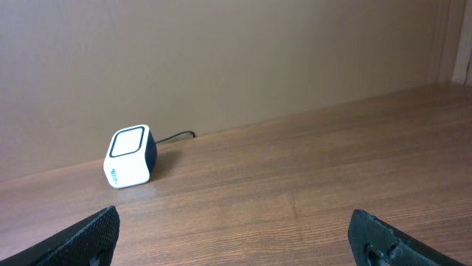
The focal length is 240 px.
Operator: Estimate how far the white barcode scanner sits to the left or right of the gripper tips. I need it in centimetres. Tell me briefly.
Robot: Approximately 20.9 centimeters to the left.
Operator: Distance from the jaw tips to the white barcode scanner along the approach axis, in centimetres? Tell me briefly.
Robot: Estimated 34.7 centimeters.
